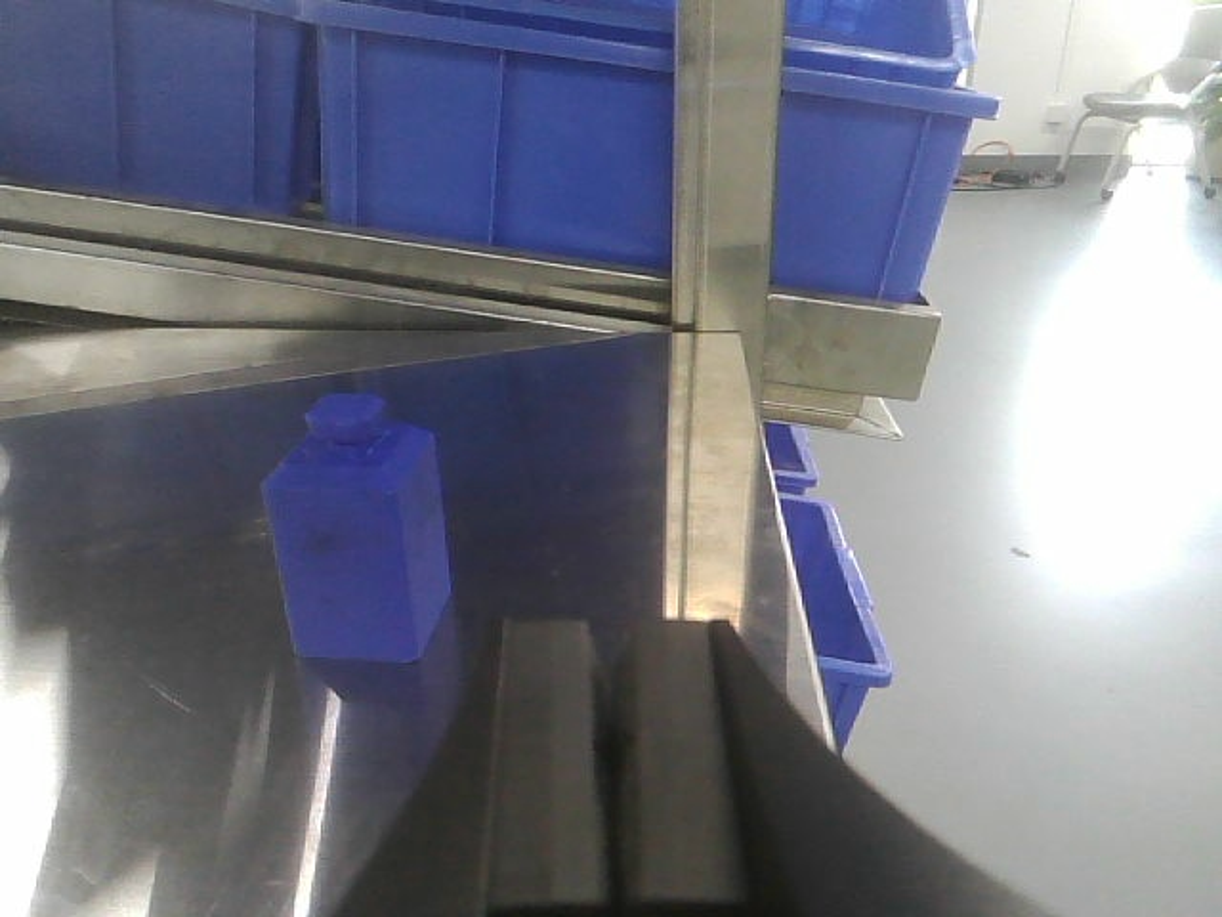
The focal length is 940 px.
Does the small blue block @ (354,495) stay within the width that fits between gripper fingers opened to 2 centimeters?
no
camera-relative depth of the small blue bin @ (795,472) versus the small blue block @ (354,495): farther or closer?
farther
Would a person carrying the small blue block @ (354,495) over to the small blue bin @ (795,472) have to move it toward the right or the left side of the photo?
right
